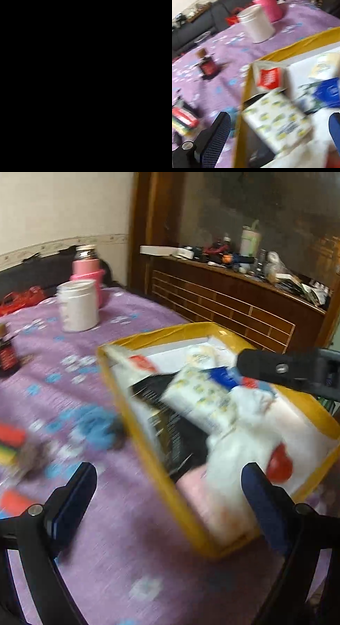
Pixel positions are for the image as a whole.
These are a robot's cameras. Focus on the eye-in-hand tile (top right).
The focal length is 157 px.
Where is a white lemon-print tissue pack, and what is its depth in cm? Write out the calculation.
Position in the image: (276, 120)
Edge pixels: (259, 137), (294, 104)
Size in pixels = √((294 - 259)² + (137 - 104)²) = 48 px
Real size ≈ 6.0 cm
Depth = focal length · real size / size in pixels = 157 · 6.0 / 48 = 19.6 cm
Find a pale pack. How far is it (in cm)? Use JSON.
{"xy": [326, 65], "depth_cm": 26.8}
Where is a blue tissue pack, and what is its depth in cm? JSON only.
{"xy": [328, 93], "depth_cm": 22.0}
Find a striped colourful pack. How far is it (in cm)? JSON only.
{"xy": [182, 119], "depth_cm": 28.2}
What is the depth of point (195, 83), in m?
0.48
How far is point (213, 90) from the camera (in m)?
0.41
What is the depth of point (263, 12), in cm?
46.0
